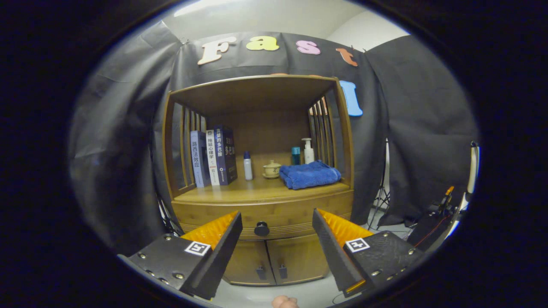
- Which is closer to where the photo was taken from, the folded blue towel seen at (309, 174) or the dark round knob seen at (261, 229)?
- the dark round knob
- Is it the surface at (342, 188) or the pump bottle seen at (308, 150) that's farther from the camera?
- the pump bottle seen at (308, 150)
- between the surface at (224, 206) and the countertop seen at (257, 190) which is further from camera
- the countertop seen at (257, 190)
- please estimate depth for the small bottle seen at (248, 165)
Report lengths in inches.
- about 23.1 inches
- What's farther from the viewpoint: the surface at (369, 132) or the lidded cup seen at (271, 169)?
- the surface at (369, 132)
